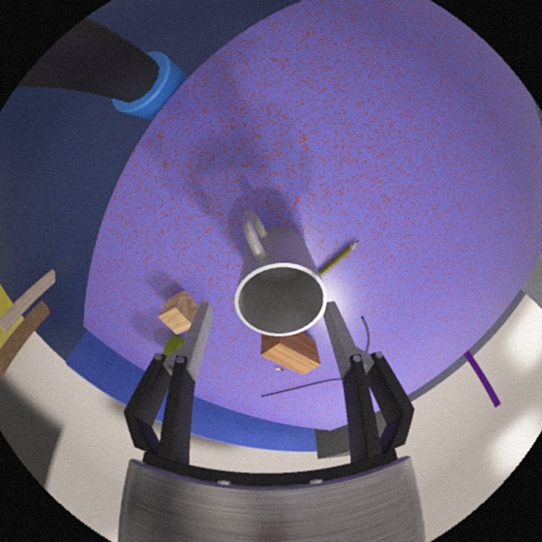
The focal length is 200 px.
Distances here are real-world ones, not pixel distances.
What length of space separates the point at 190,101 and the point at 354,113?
193 mm

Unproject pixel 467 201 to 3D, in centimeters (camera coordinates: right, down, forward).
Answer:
(34.9, -12.3, 20.3)

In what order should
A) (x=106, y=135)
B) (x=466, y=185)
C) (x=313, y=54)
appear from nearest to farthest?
(x=313, y=54) → (x=466, y=185) → (x=106, y=135)

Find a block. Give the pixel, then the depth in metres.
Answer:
[291, 351], 0.272 metres

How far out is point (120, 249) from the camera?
0.242 meters

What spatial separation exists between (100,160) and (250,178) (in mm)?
1185

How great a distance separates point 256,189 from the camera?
0.212 meters

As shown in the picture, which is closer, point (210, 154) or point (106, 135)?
point (210, 154)

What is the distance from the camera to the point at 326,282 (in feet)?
0.908

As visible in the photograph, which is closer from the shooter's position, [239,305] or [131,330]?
[239,305]

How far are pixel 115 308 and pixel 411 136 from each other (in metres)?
0.578

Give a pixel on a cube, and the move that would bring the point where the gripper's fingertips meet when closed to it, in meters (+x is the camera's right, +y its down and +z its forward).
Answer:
[179,312], offset (-0.125, 0.027, 0.102)

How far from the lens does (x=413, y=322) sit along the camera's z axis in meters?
0.337

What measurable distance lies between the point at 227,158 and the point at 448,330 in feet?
2.137

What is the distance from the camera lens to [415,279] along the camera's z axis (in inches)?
11.00

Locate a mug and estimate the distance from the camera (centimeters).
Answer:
[278, 288], 25.7 centimeters

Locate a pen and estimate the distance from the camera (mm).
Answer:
[337, 258], 250 mm

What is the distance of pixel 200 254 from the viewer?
25.1 cm

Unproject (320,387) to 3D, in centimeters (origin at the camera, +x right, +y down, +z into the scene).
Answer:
(13.3, 31.1, 44.6)

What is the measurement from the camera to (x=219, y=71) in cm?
13.4

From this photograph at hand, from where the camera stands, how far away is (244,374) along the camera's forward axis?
39.8cm
